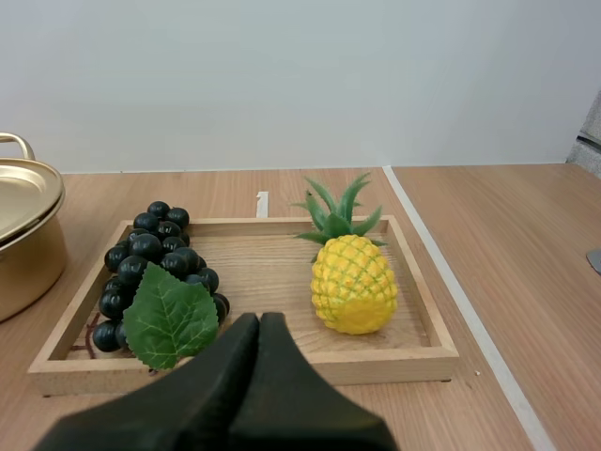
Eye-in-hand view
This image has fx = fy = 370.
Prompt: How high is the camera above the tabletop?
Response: 219 mm

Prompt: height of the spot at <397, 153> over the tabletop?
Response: 18 mm

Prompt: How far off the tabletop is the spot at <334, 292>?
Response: 53 mm

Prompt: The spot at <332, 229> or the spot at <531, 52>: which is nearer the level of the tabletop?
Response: The spot at <332, 229>

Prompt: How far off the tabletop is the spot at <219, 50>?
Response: 144 mm

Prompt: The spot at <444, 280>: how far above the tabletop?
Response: 0 mm

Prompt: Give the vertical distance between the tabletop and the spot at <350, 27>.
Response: 167 mm

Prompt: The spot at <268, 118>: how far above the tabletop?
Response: 67 mm

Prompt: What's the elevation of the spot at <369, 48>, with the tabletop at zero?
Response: 146 mm

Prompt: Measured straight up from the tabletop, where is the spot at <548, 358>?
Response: 0 mm

